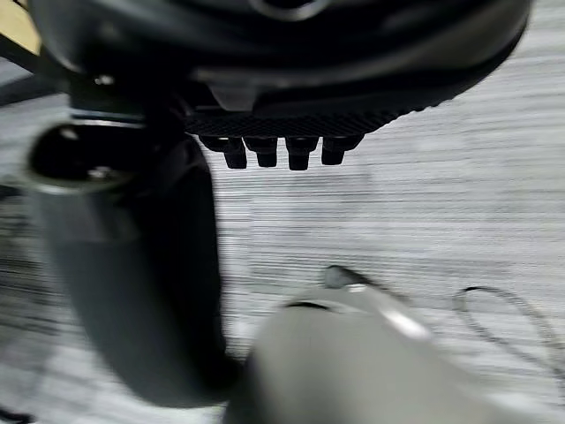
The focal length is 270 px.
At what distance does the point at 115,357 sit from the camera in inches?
2.49

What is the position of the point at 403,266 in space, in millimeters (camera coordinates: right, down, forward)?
(262, 98, 576)

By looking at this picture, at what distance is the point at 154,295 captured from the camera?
2.22 inches

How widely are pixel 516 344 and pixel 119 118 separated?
728 millimetres

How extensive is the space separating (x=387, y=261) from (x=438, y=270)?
101mm

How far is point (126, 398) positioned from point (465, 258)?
3.007ft

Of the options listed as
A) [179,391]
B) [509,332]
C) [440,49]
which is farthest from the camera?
[509,332]

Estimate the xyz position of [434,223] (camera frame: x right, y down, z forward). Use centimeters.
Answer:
(32.7, 0.4, 57.0)

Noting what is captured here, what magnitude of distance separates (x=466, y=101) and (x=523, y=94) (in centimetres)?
10.7

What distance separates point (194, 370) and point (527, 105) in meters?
0.766

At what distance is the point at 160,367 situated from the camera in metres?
0.066

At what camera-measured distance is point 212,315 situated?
0.069m

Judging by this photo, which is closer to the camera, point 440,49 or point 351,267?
point 440,49

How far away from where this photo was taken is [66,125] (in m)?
0.050

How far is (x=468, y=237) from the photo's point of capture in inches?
21.81

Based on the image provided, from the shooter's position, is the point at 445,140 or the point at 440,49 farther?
the point at 445,140

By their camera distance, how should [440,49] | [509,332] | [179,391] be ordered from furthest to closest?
[509,332] > [179,391] > [440,49]

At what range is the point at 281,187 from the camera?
661 mm

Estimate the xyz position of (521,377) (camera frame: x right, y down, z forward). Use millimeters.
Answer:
(466, 305, 511)

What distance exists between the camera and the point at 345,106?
2.43 inches

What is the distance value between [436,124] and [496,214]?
22.5cm

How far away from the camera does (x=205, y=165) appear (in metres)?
0.060
